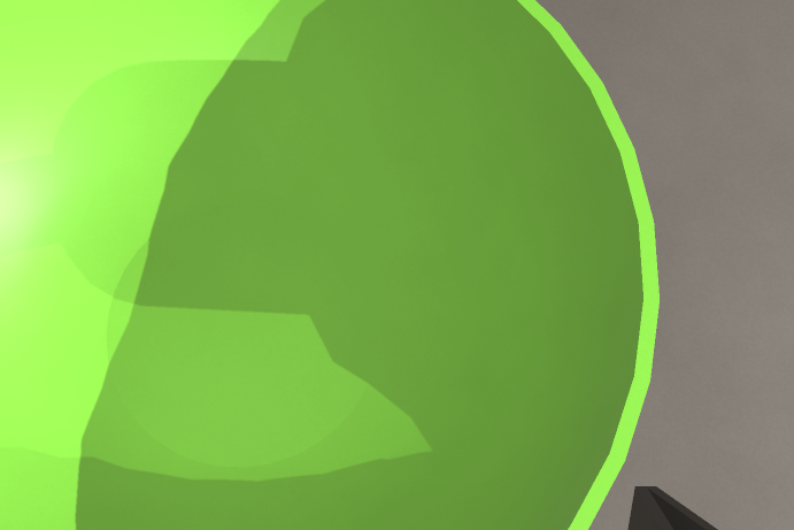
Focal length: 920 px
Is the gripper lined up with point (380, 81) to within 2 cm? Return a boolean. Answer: false
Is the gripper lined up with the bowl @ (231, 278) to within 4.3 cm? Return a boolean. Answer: true
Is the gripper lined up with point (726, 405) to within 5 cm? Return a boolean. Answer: false
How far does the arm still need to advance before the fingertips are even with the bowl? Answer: ~11.3 cm
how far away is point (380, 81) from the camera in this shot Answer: ~24.0 cm
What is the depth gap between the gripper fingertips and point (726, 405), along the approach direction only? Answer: ~8.4 cm
